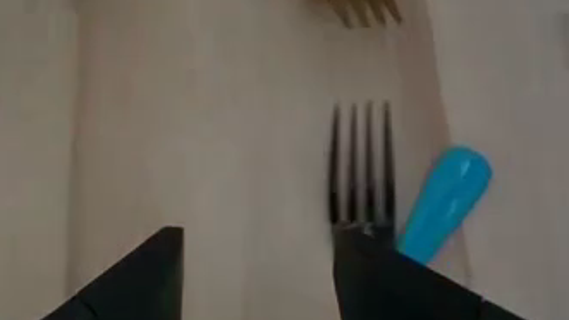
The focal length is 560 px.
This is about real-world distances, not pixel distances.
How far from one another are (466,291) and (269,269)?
116 millimetres

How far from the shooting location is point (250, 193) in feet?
0.655

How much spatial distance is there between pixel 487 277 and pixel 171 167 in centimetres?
11.5

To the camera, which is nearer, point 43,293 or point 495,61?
point 43,293

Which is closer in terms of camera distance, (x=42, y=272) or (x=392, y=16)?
(x=42, y=272)

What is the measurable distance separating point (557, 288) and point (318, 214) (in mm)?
80

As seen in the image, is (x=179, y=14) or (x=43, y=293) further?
(x=179, y=14)

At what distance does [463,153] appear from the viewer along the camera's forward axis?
0.202 meters

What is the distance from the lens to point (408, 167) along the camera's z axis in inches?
7.99

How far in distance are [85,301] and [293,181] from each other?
0.134 m

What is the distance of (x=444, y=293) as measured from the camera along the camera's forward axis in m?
0.080

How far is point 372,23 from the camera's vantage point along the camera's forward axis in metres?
0.219

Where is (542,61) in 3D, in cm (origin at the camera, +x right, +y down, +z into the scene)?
(9.3, -3.6, 21.5)

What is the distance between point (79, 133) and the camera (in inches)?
8.09

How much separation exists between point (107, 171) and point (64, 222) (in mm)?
24

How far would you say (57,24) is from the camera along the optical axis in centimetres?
21.9

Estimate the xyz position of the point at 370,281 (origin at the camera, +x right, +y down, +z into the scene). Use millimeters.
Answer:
(13, 19, 89)

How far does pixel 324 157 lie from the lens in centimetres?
20.4

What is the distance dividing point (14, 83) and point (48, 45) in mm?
21

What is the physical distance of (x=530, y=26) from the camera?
219 millimetres

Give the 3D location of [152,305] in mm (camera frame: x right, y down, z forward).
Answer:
(-18, 19, 73)
